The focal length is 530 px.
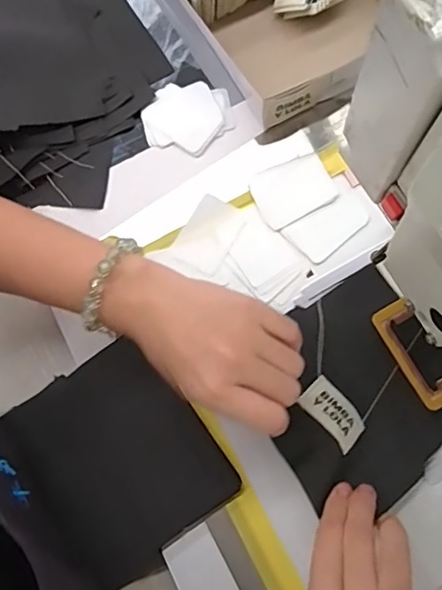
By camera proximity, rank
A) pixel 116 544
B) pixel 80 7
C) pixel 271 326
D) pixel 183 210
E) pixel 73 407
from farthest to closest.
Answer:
pixel 80 7
pixel 183 210
pixel 73 407
pixel 116 544
pixel 271 326

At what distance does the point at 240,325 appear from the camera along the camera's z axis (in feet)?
1.03

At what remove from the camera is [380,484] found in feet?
1.18

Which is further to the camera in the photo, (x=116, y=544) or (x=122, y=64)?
(x=122, y=64)

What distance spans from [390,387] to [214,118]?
264 millimetres

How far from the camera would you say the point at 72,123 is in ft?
1.49

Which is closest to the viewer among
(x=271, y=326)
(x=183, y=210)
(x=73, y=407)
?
(x=271, y=326)

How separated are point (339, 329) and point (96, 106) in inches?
11.00

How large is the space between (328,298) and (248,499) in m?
0.16

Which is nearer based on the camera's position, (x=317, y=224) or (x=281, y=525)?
(x=281, y=525)

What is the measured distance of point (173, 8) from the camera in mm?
524

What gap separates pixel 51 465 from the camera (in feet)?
1.23

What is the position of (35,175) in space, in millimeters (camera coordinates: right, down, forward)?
(-154, -99, 447)

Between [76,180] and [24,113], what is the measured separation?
64mm

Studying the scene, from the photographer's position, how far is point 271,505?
390 mm

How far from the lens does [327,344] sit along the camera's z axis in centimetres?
38.8

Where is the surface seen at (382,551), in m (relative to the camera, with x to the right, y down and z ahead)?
(0.090, 0.144, 0.293)

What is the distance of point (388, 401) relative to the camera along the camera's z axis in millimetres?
378

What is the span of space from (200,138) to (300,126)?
0.09m

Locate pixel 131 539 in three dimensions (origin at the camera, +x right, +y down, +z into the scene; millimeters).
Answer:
(-61, 167, 365)

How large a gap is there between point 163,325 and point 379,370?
16.8cm

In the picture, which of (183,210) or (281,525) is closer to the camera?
(281,525)

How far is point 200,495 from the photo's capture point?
37.9 centimetres
